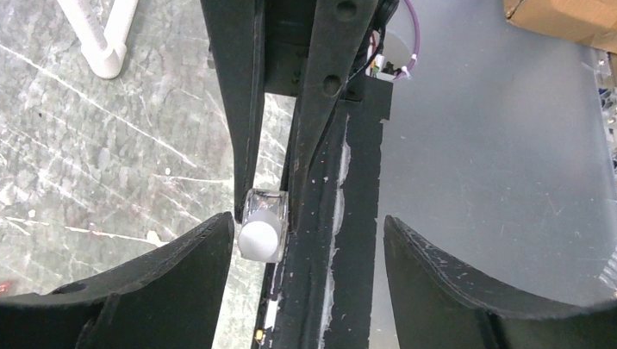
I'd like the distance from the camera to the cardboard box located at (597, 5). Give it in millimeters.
Depth: 567 millimeters.
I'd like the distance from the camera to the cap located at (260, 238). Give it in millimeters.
Depth: 162 millimeters.
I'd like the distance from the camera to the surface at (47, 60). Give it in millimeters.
Depth: 473 millimeters.
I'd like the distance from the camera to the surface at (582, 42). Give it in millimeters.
Depth: 657 millimeters.
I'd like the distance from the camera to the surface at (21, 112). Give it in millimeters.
Depth: 443 millimeters.
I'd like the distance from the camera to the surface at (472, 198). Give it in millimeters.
Depth: 499 millimeters.
